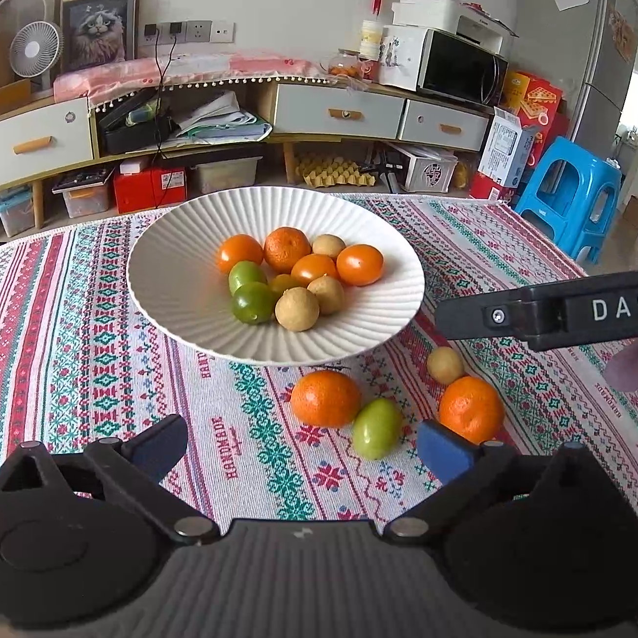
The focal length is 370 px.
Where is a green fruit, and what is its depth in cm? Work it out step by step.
Location: (377, 424)
Edge pixels: (371, 460), (382, 397)
Size in pixels = sqrt((382 - 371)^2 + (460 - 397)^2) = 64 px
Actual size: about 3.4 cm
Depth = focal length * actual size / size in pixels = 370 * 3.4 / 64 = 19.7 cm
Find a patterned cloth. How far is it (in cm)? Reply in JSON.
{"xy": [44, 351], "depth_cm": 21.7}
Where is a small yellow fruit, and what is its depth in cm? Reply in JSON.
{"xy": [445, 364], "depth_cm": 22.8}
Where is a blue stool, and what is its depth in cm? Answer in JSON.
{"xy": [565, 209], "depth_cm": 117.5}
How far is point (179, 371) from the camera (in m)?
0.223
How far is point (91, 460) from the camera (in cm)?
7.9
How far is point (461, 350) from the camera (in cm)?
26.6
